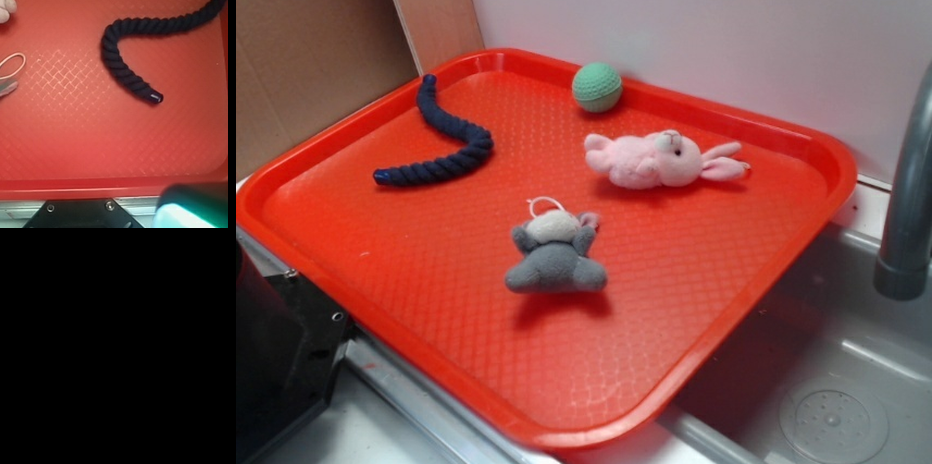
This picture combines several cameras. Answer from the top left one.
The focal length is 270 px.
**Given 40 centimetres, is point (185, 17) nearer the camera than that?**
yes

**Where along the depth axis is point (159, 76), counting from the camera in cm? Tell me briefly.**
31.3 centimetres, roughly.

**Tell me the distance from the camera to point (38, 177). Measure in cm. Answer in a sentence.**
I'd estimate 27.3 centimetres.

